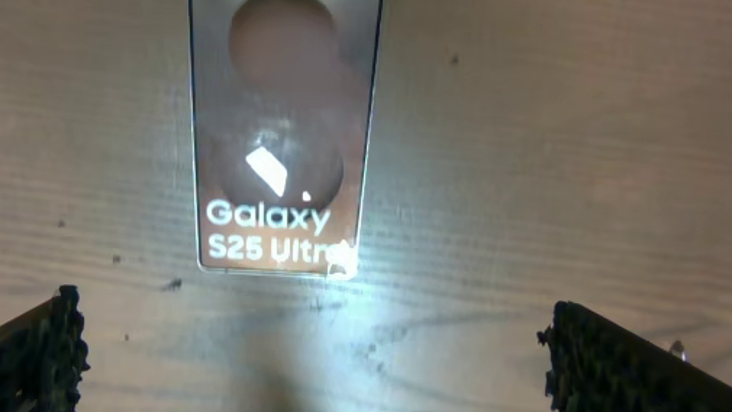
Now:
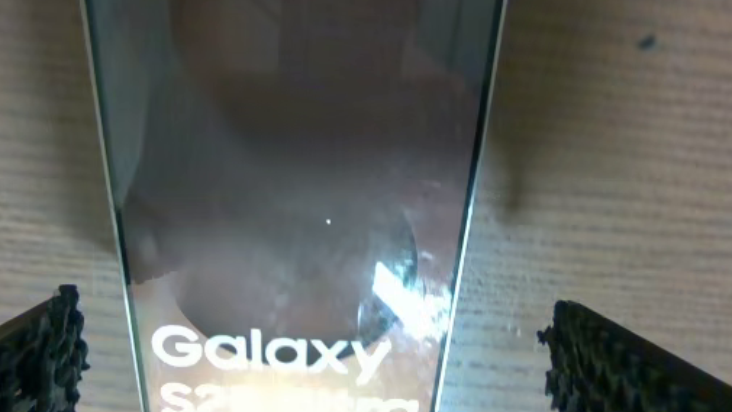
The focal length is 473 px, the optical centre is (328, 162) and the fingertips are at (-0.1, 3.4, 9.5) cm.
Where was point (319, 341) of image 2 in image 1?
[294, 209]
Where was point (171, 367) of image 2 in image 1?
[215, 224]
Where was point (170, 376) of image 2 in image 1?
[214, 230]
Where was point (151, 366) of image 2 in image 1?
[204, 224]
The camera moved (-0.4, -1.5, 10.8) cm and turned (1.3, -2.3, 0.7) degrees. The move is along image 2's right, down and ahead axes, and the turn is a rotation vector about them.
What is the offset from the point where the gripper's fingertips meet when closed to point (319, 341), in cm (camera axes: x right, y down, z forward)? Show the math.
Same point in image 1: (294, 209)
Lens distortion: small
Without the rotation = (294, 209) rotated by (-1.3, 2.3, -0.7) degrees = (314, 220)
Parallax in y = 220 − 341 = -121 px
Pixels from centre = 220 − 162 = 58 px
Depth = (focal length × move down − pixels from centre × move ahead) / parallax = (473 × (-1.5) − 58 × 10.8) / (-121) = (-709.5 − 626.4) / (-121) = -1335.9 / (-121) = 11.0 cm
Right of the camera = (x − centre x) × depth / focal length = (319 − 328) × 11.0 / 473 = -0.2 cm
Down from the camera = (y − centre y) × depth / focal length = (341 − 162) × 11.0 / 473 = 4.2 cm
From the fingertips = (right, down, depth) − fingertips = (-0.2, 4.2, 11.0) − (-0.1, 3.4, 9.5) = (-0.1, 0.8, 1.5) cm
Between the fingers? maybe
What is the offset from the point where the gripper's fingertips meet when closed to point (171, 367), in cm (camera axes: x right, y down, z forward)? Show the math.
Same point in image 1: (215, 224)
Lens distortion: small
Without the rotation = (215, 224) rotated by (-1.3, 2.3, -0.7) degrees = (235, 236)
Parallax in y = 236 − 367 = -131 px
Pixels from centre = 236 − 162 = 74 px
Depth = (focal length × move down − pixels from centre × move ahead) / parallax = (473 × (-1.5) − 74 × 10.8) / (-131) = (-709.5 − 799.2) / (-131) = -1508.7 / (-131) = 11.5 cm
Right of the camera = (x − centre x) × depth / focal length = (171 − 328) × 11.5 / 473 = -3.8 cm
Down from the camera = (y − centre y) × depth / focal length = (367 − 162) × 11.5 / 473 = 5.0 cm
From the fingertips = (right, down, depth) − fingertips = (-3.8, 5.0, 11.5) − (-0.1, 3.4, 9.5) = (-3.7, 1.6, 2.0) cm
Between the fingers? no
